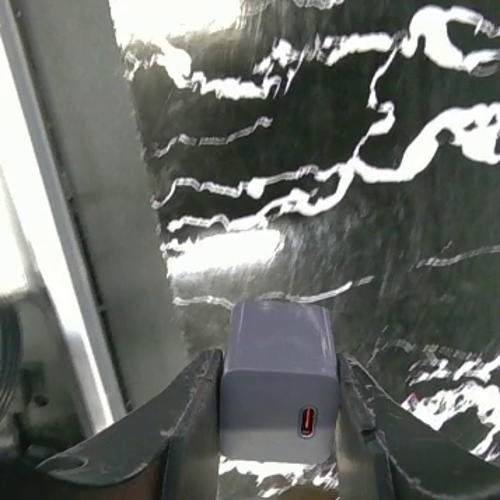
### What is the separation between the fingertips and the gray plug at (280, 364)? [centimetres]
Something like 2.4 cm.

